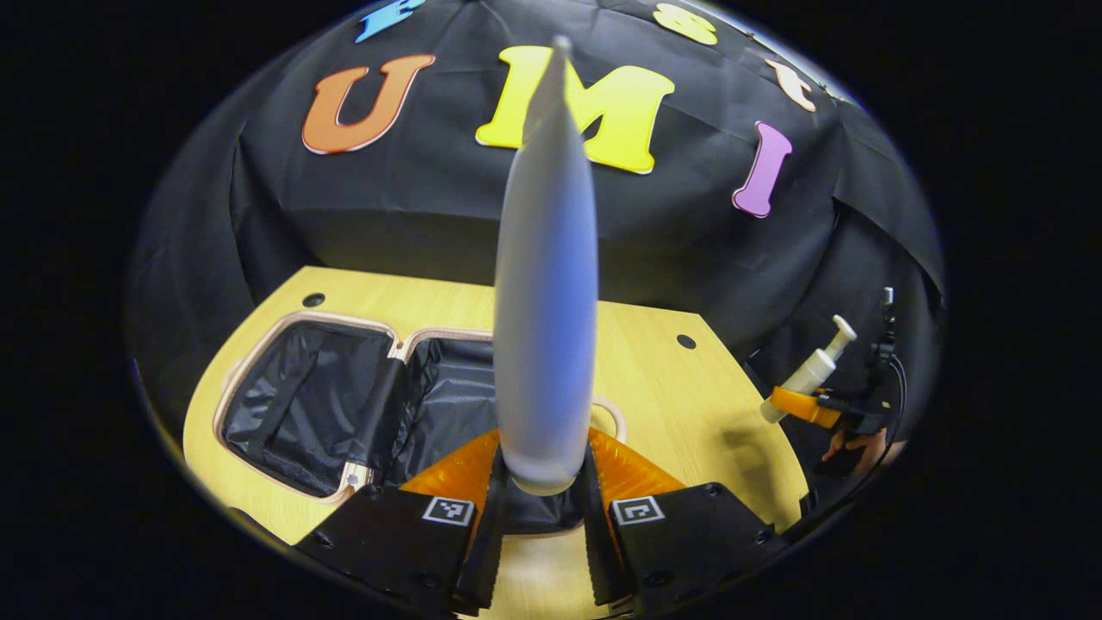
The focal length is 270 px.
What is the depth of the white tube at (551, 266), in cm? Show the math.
Real size ≈ 2.8 cm
Endpoints: (495, 264), (598, 268)
Size in the image = √((598 - 495)² + (268 - 264)²) = 103 px
Depth = focal length · real size / size in the image = 270 · 2.8 / 103 = 7.3 cm
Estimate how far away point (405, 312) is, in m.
0.45
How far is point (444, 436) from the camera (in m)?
0.27
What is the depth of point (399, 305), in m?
0.46
